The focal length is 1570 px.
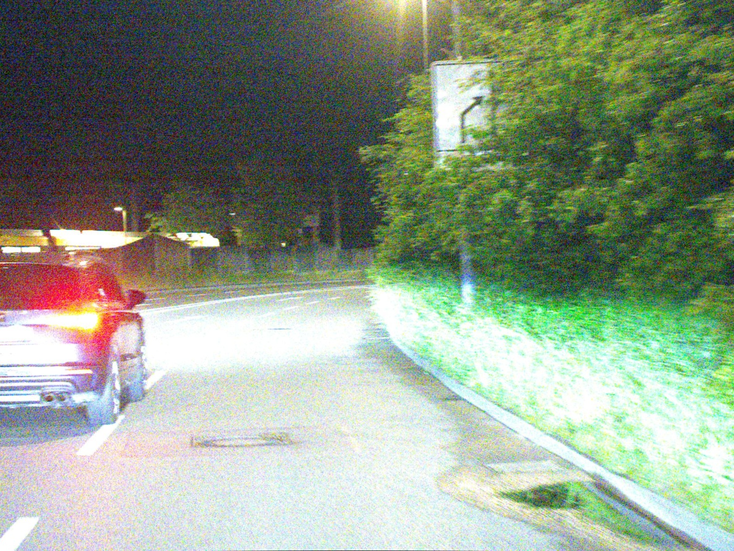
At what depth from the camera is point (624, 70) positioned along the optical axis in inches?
564

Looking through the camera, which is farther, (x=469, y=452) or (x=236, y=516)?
(x=469, y=452)

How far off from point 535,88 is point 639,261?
10.4ft

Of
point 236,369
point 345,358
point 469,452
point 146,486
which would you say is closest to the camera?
point 146,486

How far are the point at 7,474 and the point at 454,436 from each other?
3870 millimetres

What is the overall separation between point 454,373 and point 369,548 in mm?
10570

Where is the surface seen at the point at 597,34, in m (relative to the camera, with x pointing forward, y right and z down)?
(17.93, 2.62, -2.72)

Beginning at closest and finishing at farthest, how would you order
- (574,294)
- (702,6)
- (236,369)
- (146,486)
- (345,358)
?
(146,486) → (702,6) → (574,294) → (236,369) → (345,358)

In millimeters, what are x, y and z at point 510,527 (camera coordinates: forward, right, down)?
(8837, 807, 1406)

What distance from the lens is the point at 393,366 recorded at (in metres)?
21.9

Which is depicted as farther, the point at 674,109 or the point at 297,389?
the point at 297,389

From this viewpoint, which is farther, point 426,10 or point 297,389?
point 426,10

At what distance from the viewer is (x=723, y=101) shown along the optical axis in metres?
12.1

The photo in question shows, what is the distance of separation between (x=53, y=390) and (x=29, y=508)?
10.5 ft

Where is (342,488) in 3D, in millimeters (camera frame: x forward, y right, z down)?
(10270, -157, 1381)

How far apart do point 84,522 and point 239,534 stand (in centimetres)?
101

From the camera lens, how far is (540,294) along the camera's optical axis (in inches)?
687

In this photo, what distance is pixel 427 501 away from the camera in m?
9.84

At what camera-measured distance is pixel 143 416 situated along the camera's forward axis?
1529 cm

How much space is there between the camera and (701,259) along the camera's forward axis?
13498 mm

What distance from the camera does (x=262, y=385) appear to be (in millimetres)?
18788

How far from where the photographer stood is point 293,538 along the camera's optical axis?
8549 millimetres

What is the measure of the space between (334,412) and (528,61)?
8.04m
